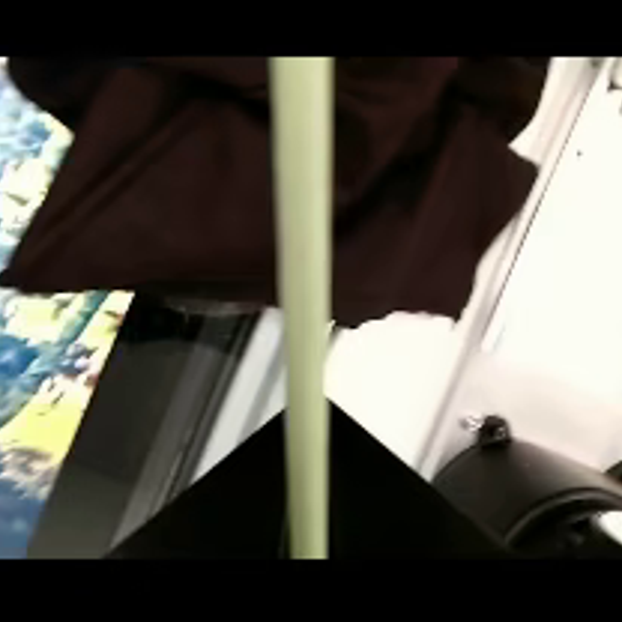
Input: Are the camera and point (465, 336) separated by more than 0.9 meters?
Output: No
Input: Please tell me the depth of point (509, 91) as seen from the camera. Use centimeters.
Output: 35.9 centimeters
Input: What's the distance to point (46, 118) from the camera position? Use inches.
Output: 12.3 inches
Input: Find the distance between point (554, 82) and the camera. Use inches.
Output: 15.6 inches
